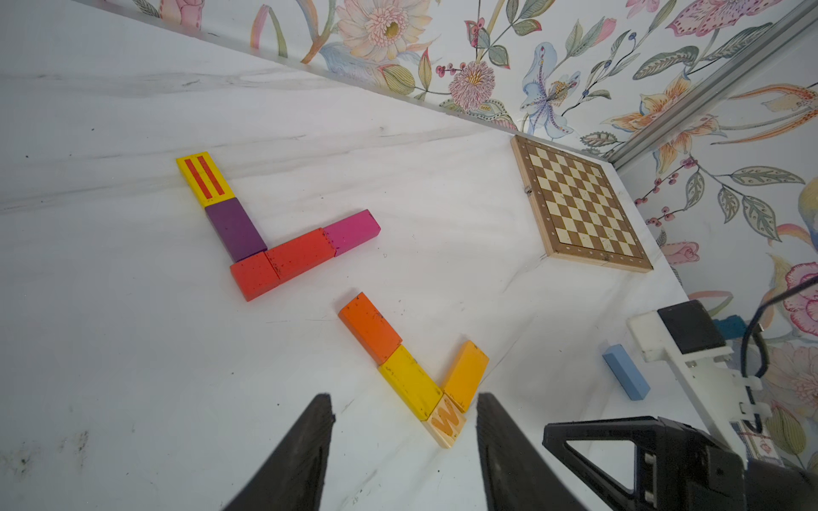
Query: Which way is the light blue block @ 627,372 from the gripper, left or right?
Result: right
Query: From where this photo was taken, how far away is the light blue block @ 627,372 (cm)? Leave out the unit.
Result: 37.2
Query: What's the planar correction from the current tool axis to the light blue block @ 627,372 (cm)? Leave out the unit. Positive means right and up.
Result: [28.9, -21.4]
